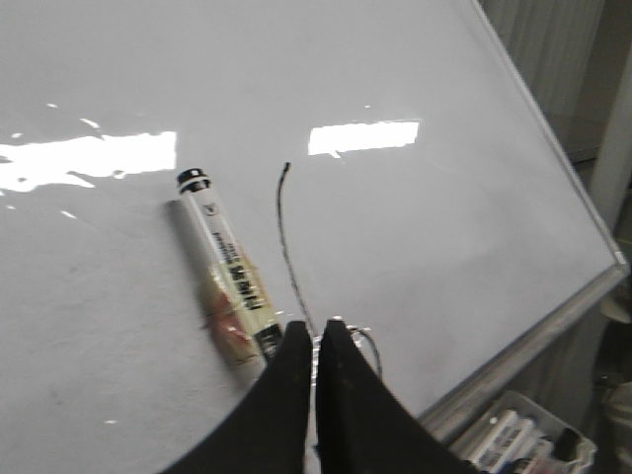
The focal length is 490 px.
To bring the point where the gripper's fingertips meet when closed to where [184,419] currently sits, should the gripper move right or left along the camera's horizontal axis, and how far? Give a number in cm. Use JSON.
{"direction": "left", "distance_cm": 5.3}

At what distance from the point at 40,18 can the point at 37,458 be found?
0.192 m

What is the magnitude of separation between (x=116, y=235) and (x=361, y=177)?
17.7 cm

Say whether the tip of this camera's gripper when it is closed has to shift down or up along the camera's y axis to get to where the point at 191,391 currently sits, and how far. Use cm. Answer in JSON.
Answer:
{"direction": "down", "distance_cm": 4.0}

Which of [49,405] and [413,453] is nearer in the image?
[413,453]

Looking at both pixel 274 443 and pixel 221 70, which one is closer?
pixel 274 443

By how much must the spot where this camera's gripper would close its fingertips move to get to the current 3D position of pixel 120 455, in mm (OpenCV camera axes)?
(-71, 54, 63)

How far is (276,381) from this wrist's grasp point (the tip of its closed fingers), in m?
0.033

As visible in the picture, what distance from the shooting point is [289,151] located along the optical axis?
303 millimetres

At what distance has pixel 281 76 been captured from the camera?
1.066 feet

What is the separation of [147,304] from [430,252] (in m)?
0.213

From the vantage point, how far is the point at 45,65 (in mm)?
225

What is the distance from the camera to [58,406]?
0.574ft

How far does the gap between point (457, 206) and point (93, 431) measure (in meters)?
0.310

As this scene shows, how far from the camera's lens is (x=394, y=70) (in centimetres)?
41.7

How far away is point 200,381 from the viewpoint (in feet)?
0.687

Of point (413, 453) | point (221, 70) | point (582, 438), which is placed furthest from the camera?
point (582, 438)

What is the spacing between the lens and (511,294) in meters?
0.402

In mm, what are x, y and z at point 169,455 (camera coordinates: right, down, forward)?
(-57, 92, 190)

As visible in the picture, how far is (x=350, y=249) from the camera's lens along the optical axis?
30.3 centimetres

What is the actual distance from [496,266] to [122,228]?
0.302m

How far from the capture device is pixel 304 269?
0.273 meters

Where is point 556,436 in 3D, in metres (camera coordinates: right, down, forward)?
(0.272, 0.249, 0.559)

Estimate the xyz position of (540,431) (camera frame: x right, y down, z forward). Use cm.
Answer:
(25.6, 24.5, 56.3)

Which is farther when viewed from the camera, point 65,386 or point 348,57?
point 348,57

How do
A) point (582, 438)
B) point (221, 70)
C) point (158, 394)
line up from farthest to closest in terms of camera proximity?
point (582, 438), point (221, 70), point (158, 394)

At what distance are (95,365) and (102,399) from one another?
13 mm
